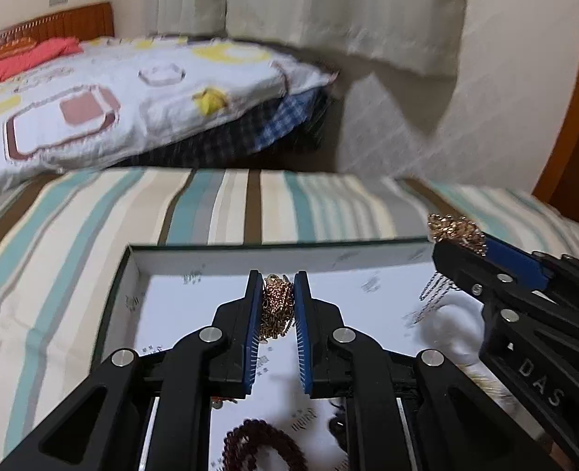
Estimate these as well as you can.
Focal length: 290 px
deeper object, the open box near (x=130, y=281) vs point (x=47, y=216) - point (x=47, y=216)
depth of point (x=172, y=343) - 18.0 cm
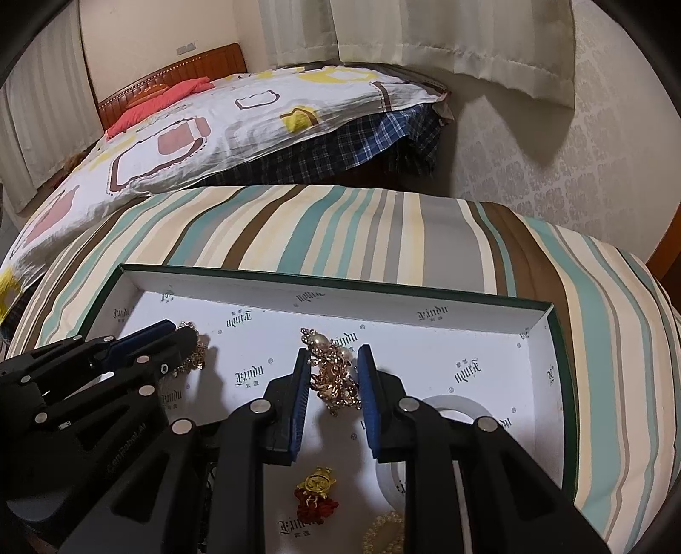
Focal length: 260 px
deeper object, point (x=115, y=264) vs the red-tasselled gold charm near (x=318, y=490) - point (x=115, y=264)
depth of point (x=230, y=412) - 13.2 cm
